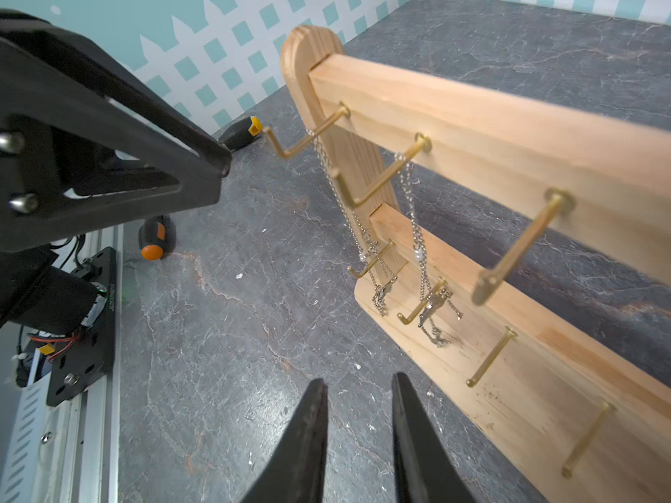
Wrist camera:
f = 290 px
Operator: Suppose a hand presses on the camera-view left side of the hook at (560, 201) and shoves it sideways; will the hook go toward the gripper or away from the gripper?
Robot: away from the gripper
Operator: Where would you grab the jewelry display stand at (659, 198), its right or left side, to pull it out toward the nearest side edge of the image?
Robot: right
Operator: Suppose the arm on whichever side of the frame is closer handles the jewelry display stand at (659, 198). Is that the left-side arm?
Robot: no
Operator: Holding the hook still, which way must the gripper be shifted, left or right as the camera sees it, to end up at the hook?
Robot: right
